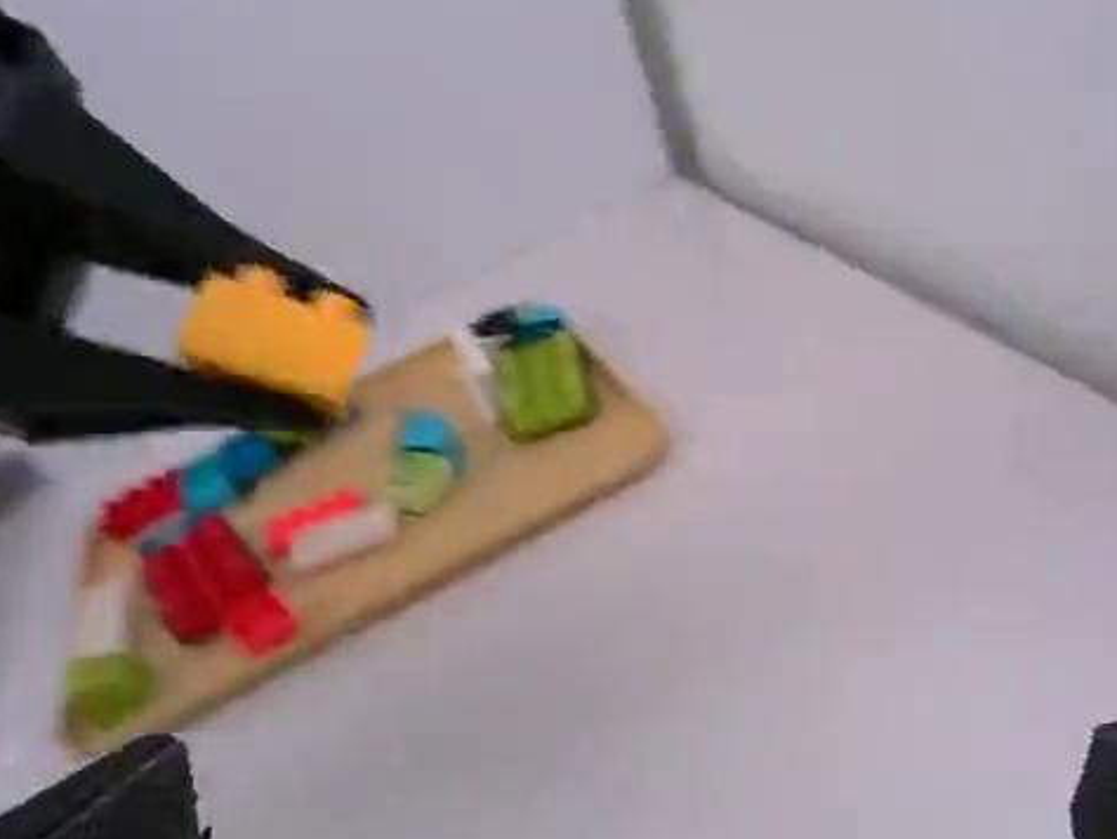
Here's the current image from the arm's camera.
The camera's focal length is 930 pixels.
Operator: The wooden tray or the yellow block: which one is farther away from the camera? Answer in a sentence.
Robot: Given the wooden tray and the yellow block, the farther one from the lens is the wooden tray.
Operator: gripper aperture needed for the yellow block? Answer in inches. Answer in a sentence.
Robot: The yellow block has a width of 0.7 in.
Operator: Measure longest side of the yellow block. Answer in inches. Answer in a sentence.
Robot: The true length of the yellow block, not its pixel size, is 1.3 in.
